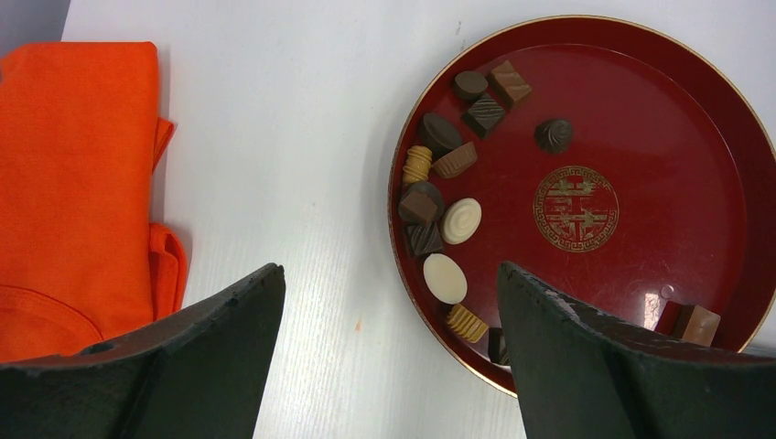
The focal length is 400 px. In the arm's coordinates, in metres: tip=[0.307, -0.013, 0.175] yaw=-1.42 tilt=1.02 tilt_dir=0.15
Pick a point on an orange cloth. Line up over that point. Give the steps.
Orange cloth: at (92, 264)
Going straight down, the gripper lands at: (391, 273)
Gap right in the picture ~ -0.219 m
Gap up in the picture ~ 0.007 m
Picture right, in the arm's axes = (cos(yaw), sin(yaw)) = (cos(-1.42), sin(-1.42)) = (0.150, -0.989)
Picture up, in the arm's axes = (-sin(yaw), cos(yaw)) = (0.989, 0.150)
Move = gap right * picture right + gap up * picture up = -0.219 * (0.150, -0.989) + 0.007 * (0.989, 0.150) = (-0.026, 0.218) m
Goal = tip + move = (0.307, -0.013) + (-0.026, 0.218) = (0.281, 0.205) m
Length of the move = sqrt((-0.026)**2 + 0.218**2) = 0.220 m
Lined up before moving (within 0.02 m)? 0.220 >= 0.02, so no
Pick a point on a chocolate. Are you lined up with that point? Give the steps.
Chocolate: at (486, 113)
Going straight down, the gripper lands at: (391, 273)
Gap right in the picture ~ 0.075 m
Gap up in the picture ~ 0.124 m
Picture right, in the arm's axes = (cos(yaw), sin(yaw)) = (cos(-1.42), sin(-1.42)) = (0.150, -0.989)
Picture up, in the arm's axes = (-sin(yaw), cos(yaw)) = (0.989, 0.150)
Move = gap right * picture right + gap up * picture up = 0.075 * (0.150, -0.989) + 0.124 * (0.989, 0.150) = (0.134, -0.056) m
Goal = tip + move = (0.307, -0.013) + (0.134, -0.056) = (0.441, -0.069) m
Length of the move = sqrt(0.134**2 + (-0.056)**2) = 0.145 m
Lined up (within 0.02 m)? 0.145 >= 0.02, so no
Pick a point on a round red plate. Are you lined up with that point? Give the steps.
Round red plate: at (672, 151)
Going straight down, the gripper lands at: (391, 273)
Gap right in the picture ~ 0.232 m
Gap up in the picture ~ 0.098 m
Picture right, in the arm's axes = (cos(yaw), sin(yaw)) = (cos(-1.42), sin(-1.42)) = (0.150, -0.989)
Picture up, in the arm's axes = (-sin(yaw), cos(yaw)) = (0.989, 0.150)
Move = gap right * picture right + gap up * picture up = 0.232 * (0.150, -0.989) + 0.098 * (0.989, 0.150) = (0.132, -0.215) m
Goal = tip + move = (0.307, -0.013) + (0.132, -0.215) = (0.439, -0.228) m
Length of the move = sqrt(0.132**2 + (-0.215)**2) = 0.252 m
Lined up (within 0.02 m)? 0.252 >= 0.02, so no
